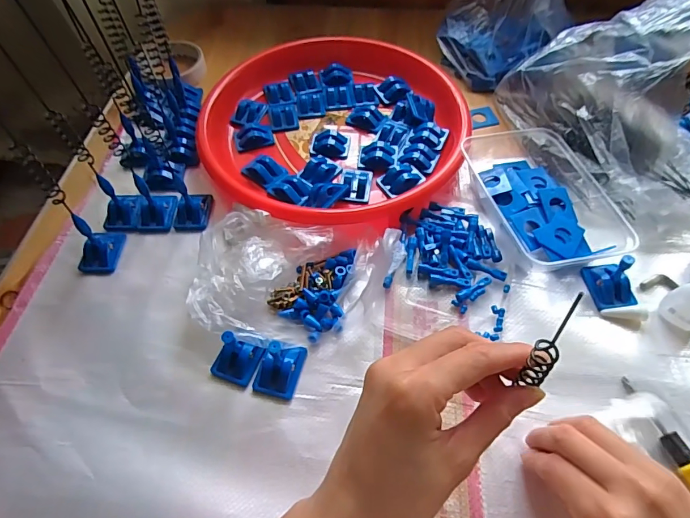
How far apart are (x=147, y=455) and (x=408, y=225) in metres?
0.294

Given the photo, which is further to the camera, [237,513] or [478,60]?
[478,60]

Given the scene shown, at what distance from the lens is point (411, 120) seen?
510 mm

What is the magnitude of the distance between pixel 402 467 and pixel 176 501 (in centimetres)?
18.9

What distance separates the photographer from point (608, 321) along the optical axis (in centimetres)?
37.1

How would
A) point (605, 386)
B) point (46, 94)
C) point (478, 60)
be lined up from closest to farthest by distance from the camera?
point (605, 386) < point (478, 60) < point (46, 94)

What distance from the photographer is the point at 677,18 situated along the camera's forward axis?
393 mm

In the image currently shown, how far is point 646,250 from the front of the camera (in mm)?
416

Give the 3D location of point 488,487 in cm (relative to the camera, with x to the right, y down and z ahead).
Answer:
(10.2, 16.3, 30.2)

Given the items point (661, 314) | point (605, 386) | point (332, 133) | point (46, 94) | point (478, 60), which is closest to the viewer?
point (605, 386)

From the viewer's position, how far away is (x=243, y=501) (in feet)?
0.981

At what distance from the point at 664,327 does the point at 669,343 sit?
15 mm

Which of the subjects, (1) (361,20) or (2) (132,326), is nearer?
(2) (132,326)

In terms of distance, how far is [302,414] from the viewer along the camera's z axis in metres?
0.333

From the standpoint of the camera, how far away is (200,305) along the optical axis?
1.157 ft

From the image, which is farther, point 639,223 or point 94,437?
point 639,223

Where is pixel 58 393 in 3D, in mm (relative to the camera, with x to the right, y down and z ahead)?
(-229, 108, 338)

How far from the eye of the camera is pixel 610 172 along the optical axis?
0.413 m

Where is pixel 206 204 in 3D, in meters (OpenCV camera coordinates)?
(-0.146, -0.057, 0.447)

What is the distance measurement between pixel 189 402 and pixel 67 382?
0.338 feet

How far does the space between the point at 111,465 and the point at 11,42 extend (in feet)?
2.810

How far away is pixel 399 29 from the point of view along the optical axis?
0.639m

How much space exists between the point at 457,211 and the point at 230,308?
0.241 metres
